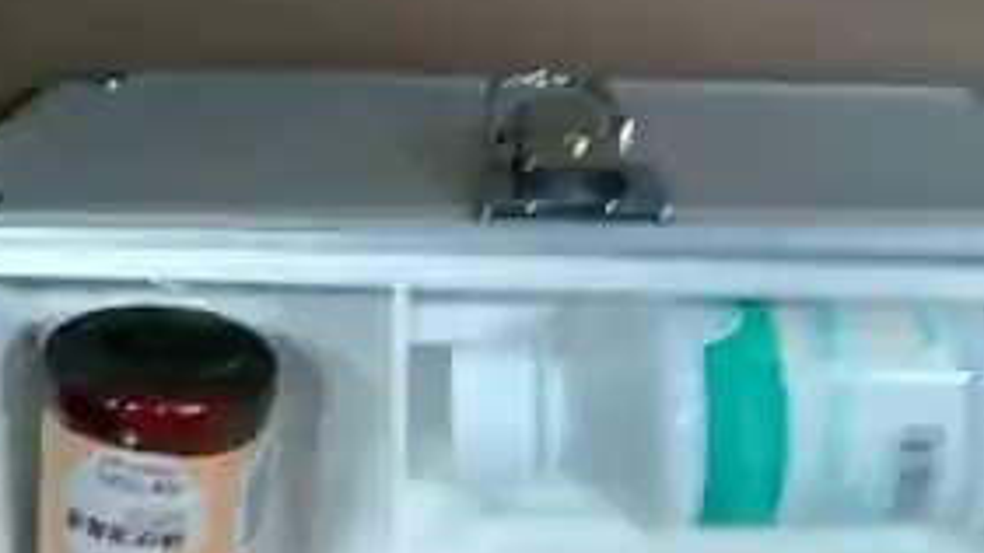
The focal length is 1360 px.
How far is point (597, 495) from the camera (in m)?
0.249
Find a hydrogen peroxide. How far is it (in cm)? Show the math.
Location: (768, 411)
Edge pixels: (728, 527), (731, 303)
Apparent span = √((731 - 728)² + (527 - 303)²) = 224 px
Actual span ≈ 4.0 cm
Depth = focal length · actual span / apparent span = 1360 · 4.0 / 224 = 24.3 cm
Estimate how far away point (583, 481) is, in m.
0.248
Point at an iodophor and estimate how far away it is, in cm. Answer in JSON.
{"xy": [145, 505], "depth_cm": 24.4}
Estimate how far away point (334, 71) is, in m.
0.337
